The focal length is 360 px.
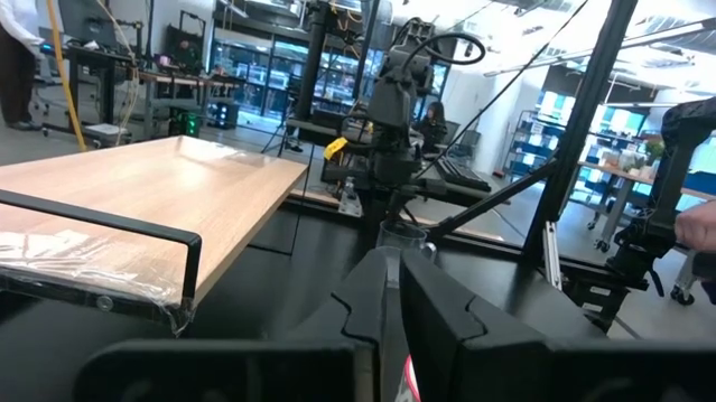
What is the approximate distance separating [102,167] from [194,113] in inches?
185.08

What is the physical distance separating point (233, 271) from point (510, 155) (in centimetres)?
483.5

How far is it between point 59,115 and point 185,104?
143.7cm

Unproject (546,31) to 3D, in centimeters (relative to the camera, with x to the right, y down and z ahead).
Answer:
(232.7, -209.0, 444.5)

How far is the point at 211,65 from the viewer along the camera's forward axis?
479.0 centimetres

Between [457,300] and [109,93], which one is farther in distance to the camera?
[109,93]

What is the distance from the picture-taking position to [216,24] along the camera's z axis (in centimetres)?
467.5

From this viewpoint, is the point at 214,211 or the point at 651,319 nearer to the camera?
the point at 214,211

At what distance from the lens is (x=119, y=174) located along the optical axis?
1.105 ft

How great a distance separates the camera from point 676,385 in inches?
1.41

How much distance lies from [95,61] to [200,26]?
4.464 ft

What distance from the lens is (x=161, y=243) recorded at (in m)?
0.222

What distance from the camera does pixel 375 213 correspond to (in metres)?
0.783

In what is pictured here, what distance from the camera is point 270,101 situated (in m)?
4.827

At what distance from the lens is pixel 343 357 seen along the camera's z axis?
1.37 inches

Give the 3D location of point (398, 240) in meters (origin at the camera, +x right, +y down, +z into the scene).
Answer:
(0.062, 0.060, 0.557)

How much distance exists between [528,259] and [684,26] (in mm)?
4763

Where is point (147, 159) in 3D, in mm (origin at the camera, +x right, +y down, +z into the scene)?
(-234, -46, 402)

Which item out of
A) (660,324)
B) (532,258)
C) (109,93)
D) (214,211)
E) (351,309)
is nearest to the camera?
(351,309)

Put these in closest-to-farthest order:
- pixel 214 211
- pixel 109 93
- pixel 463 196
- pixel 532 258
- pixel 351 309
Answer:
pixel 351 309, pixel 214 211, pixel 532 258, pixel 463 196, pixel 109 93

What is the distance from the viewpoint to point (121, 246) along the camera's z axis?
0.207 meters

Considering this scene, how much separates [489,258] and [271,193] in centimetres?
55.8

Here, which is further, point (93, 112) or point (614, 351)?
point (93, 112)
